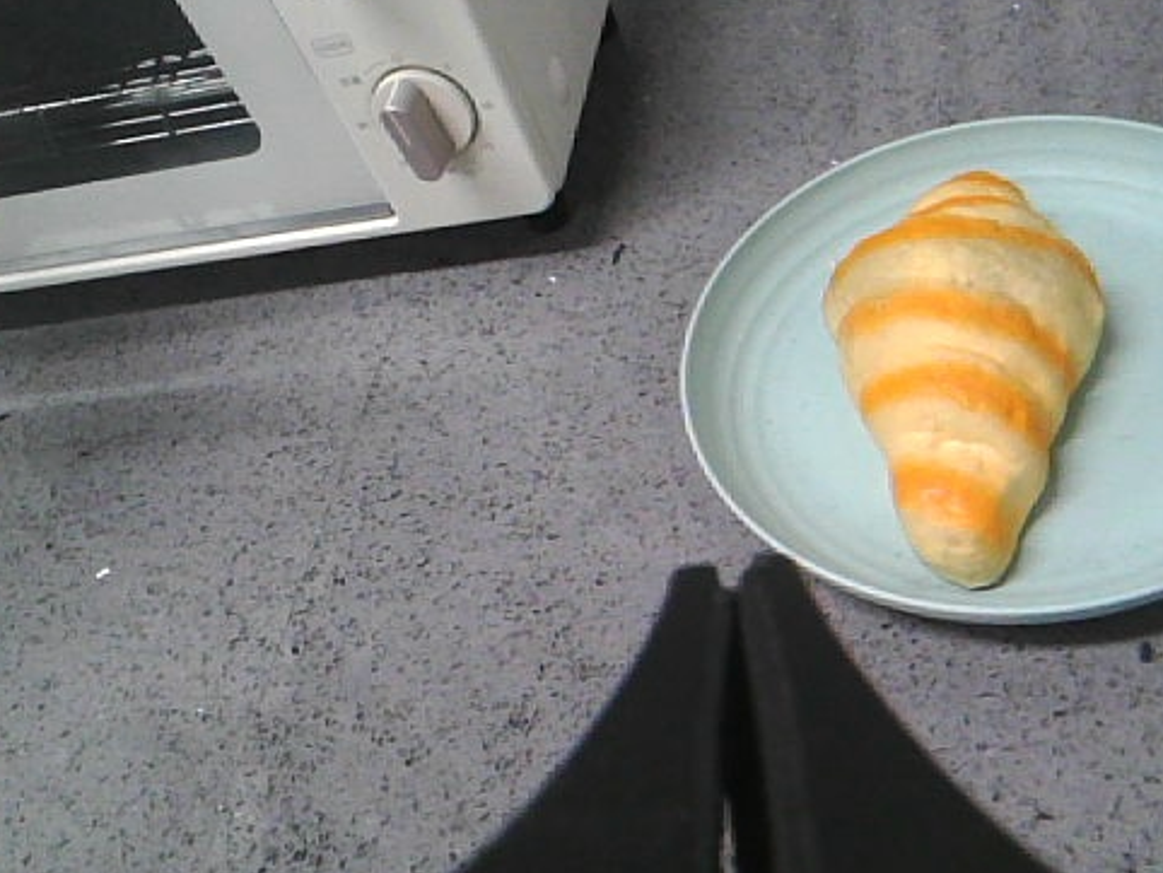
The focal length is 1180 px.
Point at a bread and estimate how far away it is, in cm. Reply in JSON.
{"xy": [961, 312], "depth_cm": 33.4}
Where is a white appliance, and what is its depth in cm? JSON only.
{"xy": [281, 15], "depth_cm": 40.4}
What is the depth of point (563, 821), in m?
0.07
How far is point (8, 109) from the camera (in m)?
0.46
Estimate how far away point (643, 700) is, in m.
0.09
